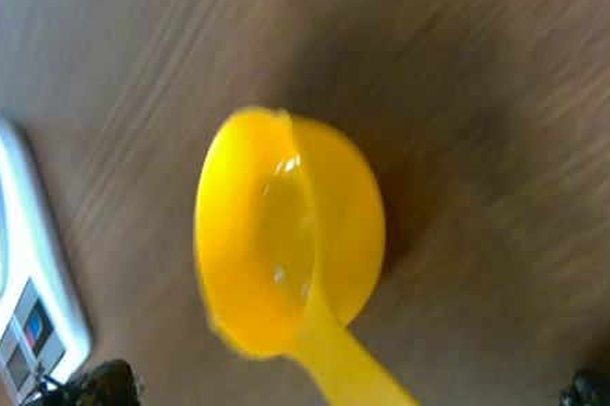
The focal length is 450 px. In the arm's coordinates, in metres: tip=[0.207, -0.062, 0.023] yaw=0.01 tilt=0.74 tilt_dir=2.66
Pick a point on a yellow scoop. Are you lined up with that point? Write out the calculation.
Yellow scoop: pixel (290, 208)
Spot straight below the gripper: (437, 340)
Error right in the image: about -0.048 m
Error up in the image: about 0.033 m
Image right, in the arm's axes = (cos(yaw), sin(yaw)) = (cos(0.01), sin(0.01)) = (1.000, 0.010)
Image up, in the arm's axes = (-sin(yaw), cos(yaw)) = (-0.010, 1.000)
Move = error right * image right + error up * image up = -0.048 * (1.000, 0.010) + 0.033 * (-0.010, 1.000) = (-0.048, 0.033) m
Target = tip + move = (0.207, -0.062) + (-0.048, 0.033) = (0.159, -0.029) m
Distance to move = sqrt((-0.048)^2 + 0.033^2) = 0.058 m
Lined up (within 0.02 m)? 0.058 >= 0.02, so no
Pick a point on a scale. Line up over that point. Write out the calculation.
Scale: pixel (24, 299)
Spot straight below the gripper: (437, 340)
Error right in the image: about -0.299 m
Error up in the image: about -0.041 m, after correcting for the viewing angle (in raw pixels, the point is above the landing spot)
Image right, in the arm's axes = (cos(yaw), sin(yaw)) = (cos(0.01), sin(0.01)) = (1.000, 0.010)
Image up, in the arm's axes = (-sin(yaw), cos(yaw)) = (-0.010, 1.000)
Move = error right * image right + error up * image up = -0.299 * (1.000, 0.010) + (-0.041) * (-0.010, 1.000) = (-0.299, -0.044) m
Target = tip + move = (0.207, -0.062) + (-0.299, -0.044) = (-0.092, -0.106) m
Distance to move = sqrt((-0.299)^2 + (-0.044)^2) = 0.302 m
Lined up already (within 0.02 m)? 0.302 >= 0.02, so no
